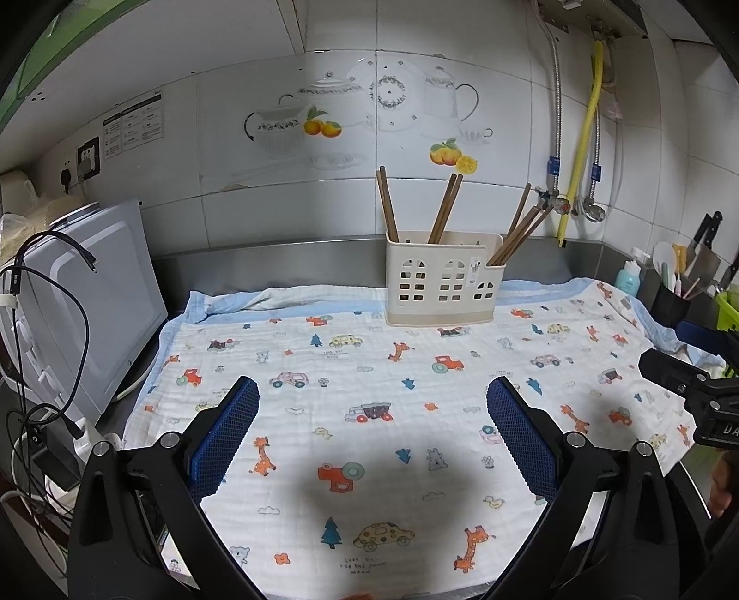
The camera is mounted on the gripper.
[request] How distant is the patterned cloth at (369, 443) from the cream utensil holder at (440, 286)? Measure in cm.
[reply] Looks like 25.6 centimetres.
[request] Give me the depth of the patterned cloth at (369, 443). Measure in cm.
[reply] That's 27.4 centimetres.
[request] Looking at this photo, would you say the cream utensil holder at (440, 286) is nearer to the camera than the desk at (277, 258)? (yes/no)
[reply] yes
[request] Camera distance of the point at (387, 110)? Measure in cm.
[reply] The depth is 42.1 centimetres.
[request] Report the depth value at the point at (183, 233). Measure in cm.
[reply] Roughly 46.6 centimetres from the viewpoint.
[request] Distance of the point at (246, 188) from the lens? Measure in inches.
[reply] I'd say 17.8 inches.
